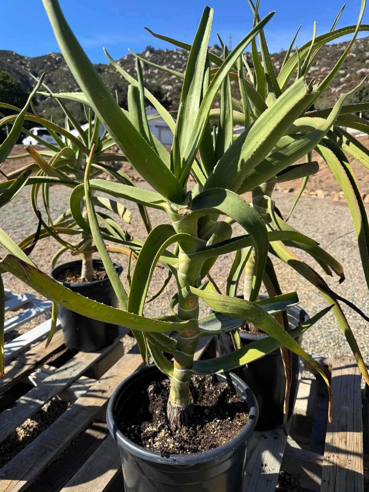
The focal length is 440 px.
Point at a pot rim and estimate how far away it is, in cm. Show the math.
Pixel: (187, 457)
Edge pixels: (109, 430), (254, 427)
Span in pixels = sqrt((254 - 109)**2 + (430 - 427)**2) = 145 px
Real span ~ 24.6 cm
Distance from the camera = focal length * real span / span in pixels = 440 * 24.6 / 145 = 74.6 cm
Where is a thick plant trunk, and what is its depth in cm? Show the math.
Pixel: (184, 337)
Edge pixels: (178, 426), (190, 224)
Span in pixels = sqrt((190 - 178)**2 + (426 - 224)**2) = 202 px
Real span ~ 36.4 cm
Distance from the camera = focal length * real span / span in pixels = 440 * 36.4 / 202 = 79.3 cm
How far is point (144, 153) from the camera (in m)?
0.60
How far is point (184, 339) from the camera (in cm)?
79.4
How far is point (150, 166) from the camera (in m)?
0.61
